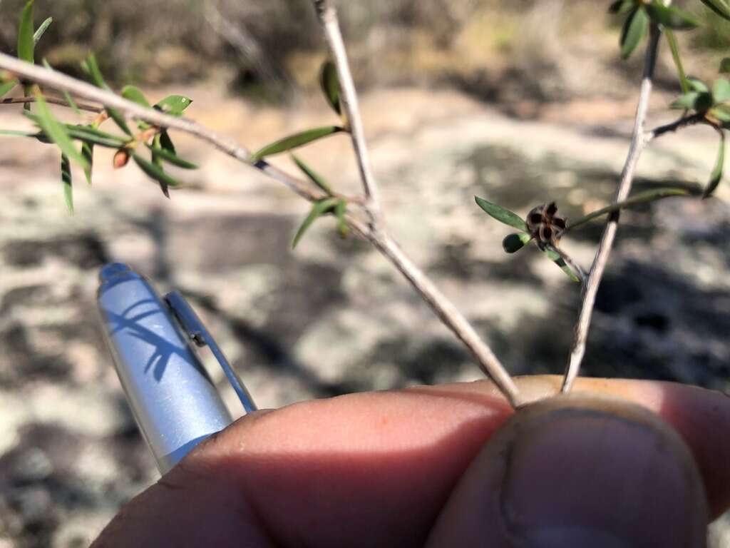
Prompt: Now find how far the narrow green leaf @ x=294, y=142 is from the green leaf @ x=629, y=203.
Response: Best guess: 3 centimetres.

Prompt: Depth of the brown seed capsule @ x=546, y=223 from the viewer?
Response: That's 10 centimetres.

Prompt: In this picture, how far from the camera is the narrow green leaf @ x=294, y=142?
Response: Estimated at 9 centimetres.

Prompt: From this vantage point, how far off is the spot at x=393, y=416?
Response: Approximately 13 centimetres.

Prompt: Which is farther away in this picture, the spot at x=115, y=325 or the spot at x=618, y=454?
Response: The spot at x=115, y=325, by depth.

